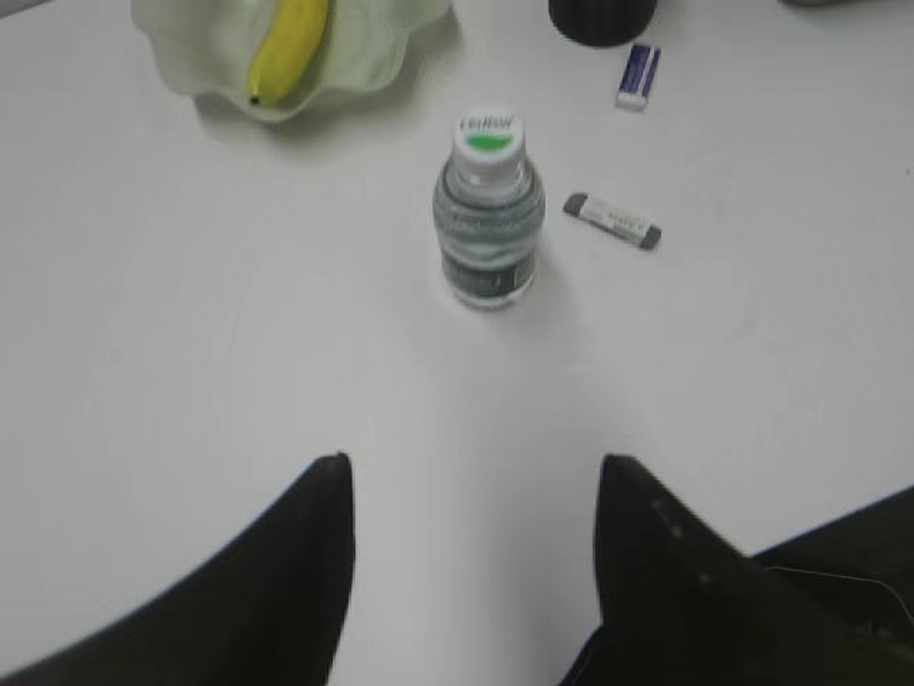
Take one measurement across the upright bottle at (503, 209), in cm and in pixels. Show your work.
Real size ≈ 5.6 cm
Endpoints: (433, 217), (546, 205)
Size in the image = √((546 − 433)² + (217 − 205)²) = 114 px
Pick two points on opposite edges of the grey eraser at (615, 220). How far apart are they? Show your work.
Real size ≈ 6.3 cm
Endpoints: (568, 198), (657, 241)
Size in the image = √((657 − 568)² + (241 − 198)²) = 99 px
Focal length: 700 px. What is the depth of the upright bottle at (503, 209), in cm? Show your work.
Depth = focal length × real size / size in the image = 700 × 5.6 / 114 = 34.4 cm
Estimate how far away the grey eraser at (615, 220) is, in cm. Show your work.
Depth = focal length × real size / size in the image = 700 × 6.3 / 99 = 44.5 cm
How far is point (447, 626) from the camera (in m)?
0.40
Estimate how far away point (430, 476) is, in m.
0.42
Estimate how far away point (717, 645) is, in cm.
6.8
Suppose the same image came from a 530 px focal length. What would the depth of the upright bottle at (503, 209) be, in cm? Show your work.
Depth = focal length × real size / size in the image = 530 × 5.6 / 114 = 26.0 cm
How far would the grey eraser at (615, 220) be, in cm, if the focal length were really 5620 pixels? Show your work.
Depth = focal length × real size / size in the image = 5620 × 6.3 / 99 = 357.6 cm
